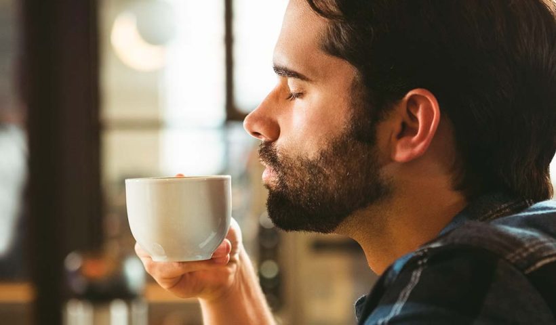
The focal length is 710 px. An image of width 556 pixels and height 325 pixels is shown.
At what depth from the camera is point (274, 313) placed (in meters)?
3.23

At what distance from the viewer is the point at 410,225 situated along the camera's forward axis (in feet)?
3.41

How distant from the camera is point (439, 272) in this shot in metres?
0.70

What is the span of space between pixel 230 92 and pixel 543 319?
3421 millimetres

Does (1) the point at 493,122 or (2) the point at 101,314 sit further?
(2) the point at 101,314

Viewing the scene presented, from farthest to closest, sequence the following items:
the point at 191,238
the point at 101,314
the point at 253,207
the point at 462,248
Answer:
the point at 253,207 → the point at 101,314 → the point at 191,238 → the point at 462,248

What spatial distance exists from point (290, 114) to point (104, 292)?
1.39 meters

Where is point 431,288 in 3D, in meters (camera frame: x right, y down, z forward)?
(0.15, 0.12, 0.69)

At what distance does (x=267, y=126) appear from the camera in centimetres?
109

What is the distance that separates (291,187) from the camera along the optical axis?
1.07 meters

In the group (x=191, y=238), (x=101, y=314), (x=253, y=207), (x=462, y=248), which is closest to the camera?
(x=462, y=248)

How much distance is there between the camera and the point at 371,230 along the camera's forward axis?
106 cm

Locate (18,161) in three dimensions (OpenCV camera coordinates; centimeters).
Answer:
(-146, -1, 400)

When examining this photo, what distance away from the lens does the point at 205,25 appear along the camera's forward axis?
4.06 metres

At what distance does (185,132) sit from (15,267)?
1229mm

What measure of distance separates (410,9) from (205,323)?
66 cm

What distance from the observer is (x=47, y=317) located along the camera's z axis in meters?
3.99

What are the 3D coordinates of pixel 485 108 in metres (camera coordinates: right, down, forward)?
(0.29, -0.08, 1.00)

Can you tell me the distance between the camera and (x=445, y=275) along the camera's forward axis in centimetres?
70

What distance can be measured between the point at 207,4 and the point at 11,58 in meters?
1.13

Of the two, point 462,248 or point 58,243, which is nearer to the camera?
point 462,248

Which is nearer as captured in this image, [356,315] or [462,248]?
[462,248]

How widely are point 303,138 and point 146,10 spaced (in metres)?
3.19
